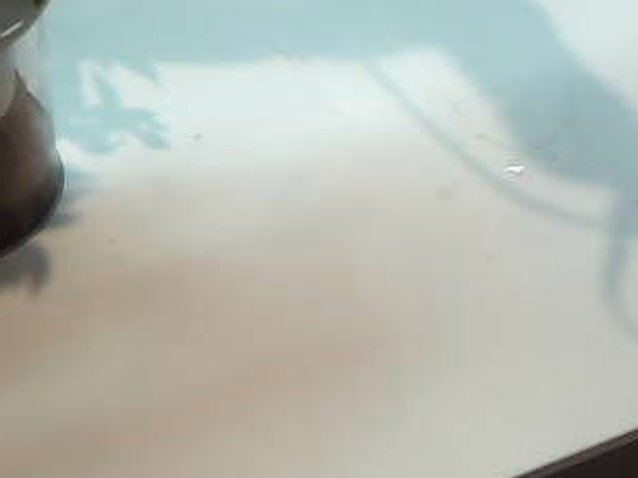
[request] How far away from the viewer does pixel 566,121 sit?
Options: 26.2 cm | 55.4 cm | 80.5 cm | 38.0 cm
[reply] 55.4 cm
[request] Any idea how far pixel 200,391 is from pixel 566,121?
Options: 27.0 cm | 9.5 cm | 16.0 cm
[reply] 27.0 cm
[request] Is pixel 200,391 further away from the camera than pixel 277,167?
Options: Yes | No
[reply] No
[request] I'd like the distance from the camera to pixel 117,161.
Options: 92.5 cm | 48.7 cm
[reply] 48.7 cm
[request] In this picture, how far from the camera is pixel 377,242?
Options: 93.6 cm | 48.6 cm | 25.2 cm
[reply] 48.6 cm
